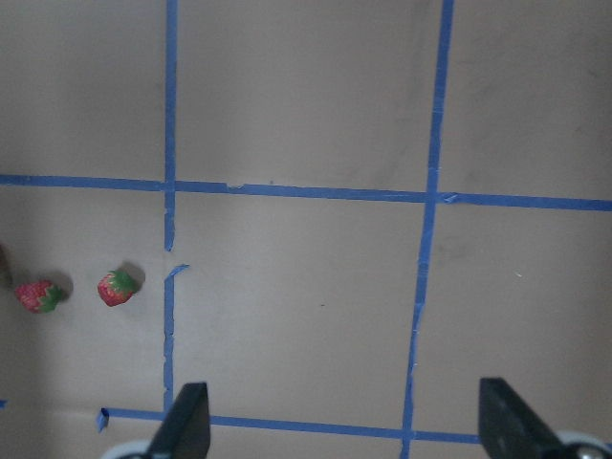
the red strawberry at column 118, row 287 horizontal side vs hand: left
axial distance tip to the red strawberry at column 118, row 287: 24.9 cm
